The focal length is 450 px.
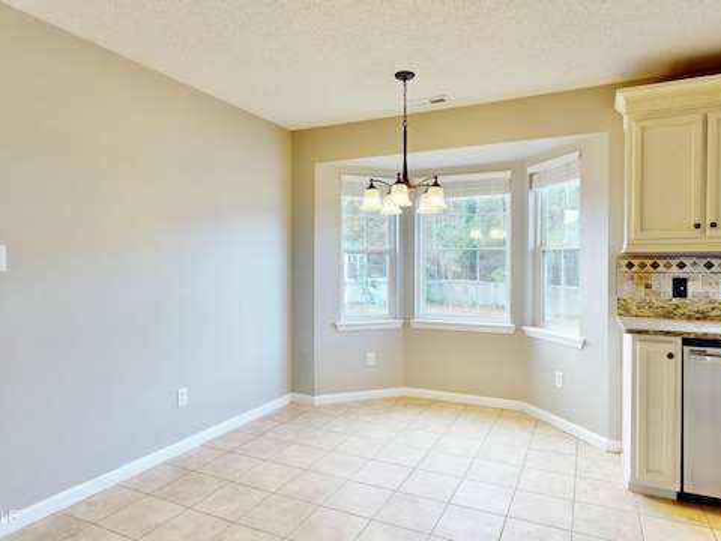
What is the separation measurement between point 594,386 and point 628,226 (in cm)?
117

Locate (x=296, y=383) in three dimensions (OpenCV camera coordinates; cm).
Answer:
(-58, 105, 417)

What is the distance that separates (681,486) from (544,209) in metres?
2.19

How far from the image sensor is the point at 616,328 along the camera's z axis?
2.96m

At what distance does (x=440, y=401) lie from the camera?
13.4 feet

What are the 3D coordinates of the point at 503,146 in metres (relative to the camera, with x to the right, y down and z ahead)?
(1.12, -0.96, 3.40)

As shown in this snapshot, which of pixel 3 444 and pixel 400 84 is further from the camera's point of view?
pixel 400 84

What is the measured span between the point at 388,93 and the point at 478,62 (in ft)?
2.45

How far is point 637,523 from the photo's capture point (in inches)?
83.8

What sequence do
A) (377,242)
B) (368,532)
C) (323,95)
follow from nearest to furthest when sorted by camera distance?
(368,532) → (323,95) → (377,242)

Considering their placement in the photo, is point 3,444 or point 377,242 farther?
point 377,242

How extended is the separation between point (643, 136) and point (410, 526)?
2575 millimetres

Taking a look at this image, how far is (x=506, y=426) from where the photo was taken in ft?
11.3

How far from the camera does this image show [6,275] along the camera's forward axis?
221 cm

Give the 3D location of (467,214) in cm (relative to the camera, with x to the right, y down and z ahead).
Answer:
(100, -52, 407)

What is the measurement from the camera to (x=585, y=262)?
10.4 feet

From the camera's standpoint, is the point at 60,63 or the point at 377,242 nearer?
the point at 60,63

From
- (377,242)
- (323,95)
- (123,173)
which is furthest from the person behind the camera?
(377,242)

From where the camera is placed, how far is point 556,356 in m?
3.43

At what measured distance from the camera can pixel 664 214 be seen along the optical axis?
2.58 metres

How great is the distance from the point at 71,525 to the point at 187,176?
210 cm

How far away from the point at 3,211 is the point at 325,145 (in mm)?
2425

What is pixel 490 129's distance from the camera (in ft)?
11.0
